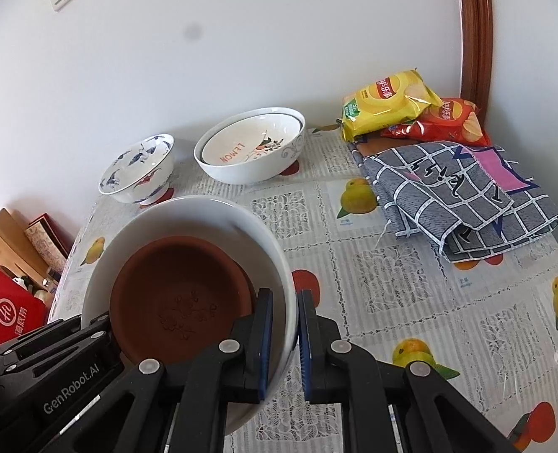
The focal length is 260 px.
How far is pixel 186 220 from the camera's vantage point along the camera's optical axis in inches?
5.43

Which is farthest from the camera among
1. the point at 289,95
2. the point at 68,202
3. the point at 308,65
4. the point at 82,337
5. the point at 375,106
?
the point at 68,202

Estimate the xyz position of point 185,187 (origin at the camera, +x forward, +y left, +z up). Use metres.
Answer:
(0.472, 0.181, 0.075)

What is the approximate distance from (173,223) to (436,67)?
0.620 metres

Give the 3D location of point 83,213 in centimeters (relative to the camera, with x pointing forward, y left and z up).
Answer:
(63.5, 61.1, 4.5)

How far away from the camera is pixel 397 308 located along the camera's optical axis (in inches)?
9.51

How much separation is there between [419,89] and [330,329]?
40.9 cm

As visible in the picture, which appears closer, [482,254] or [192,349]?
[192,349]

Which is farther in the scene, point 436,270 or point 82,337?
point 436,270

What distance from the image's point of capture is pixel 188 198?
0.131m

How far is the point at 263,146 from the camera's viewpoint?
47.5 centimetres

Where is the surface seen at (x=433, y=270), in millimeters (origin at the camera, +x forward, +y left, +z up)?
(253, -175, -50)

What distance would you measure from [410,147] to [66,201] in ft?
2.926

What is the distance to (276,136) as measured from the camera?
474 millimetres

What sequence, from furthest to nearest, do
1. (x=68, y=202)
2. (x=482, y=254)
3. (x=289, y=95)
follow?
(x=68, y=202), (x=289, y=95), (x=482, y=254)

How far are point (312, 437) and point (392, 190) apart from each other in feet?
0.913

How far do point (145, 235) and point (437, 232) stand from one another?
247 mm

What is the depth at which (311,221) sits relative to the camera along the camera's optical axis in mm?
346

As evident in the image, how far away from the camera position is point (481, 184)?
27.6cm

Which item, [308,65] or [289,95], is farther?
[289,95]

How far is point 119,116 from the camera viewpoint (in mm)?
466

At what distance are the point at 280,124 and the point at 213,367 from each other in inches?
18.18

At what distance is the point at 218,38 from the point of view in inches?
15.21
